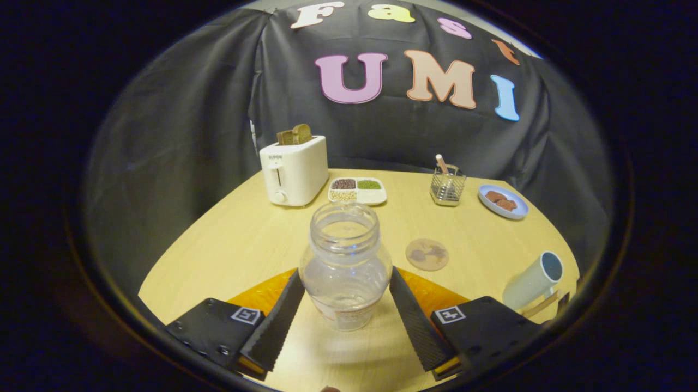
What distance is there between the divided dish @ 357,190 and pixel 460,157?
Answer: It's about 0.580 m.
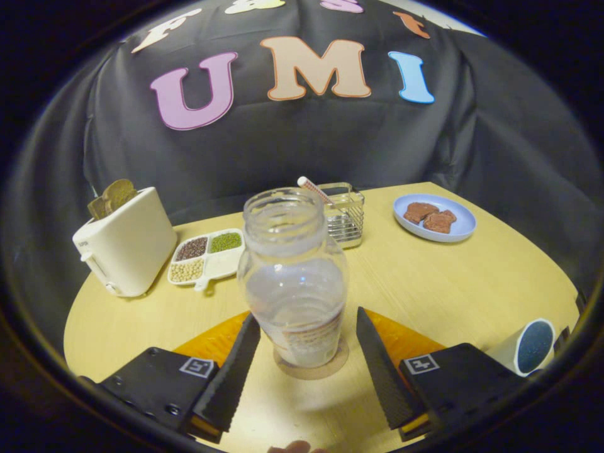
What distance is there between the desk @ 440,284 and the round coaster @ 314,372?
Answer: It's about 0.223 m.
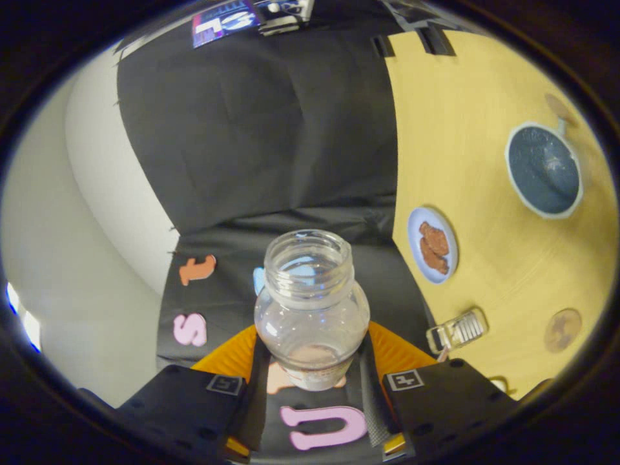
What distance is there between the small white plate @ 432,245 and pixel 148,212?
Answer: It's about 1.802 m.
